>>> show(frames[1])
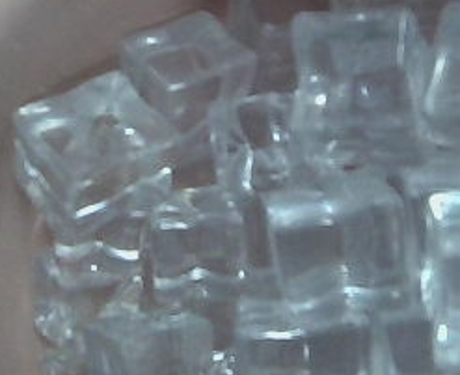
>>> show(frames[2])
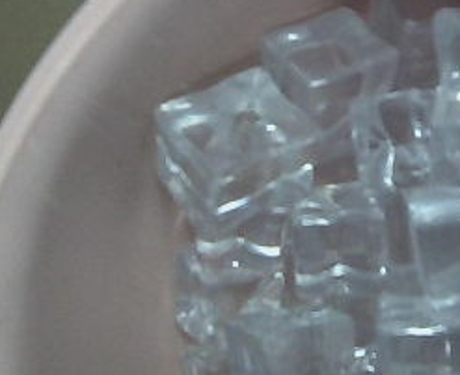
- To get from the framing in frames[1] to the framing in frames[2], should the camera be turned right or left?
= left
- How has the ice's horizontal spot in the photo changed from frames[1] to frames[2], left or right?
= right
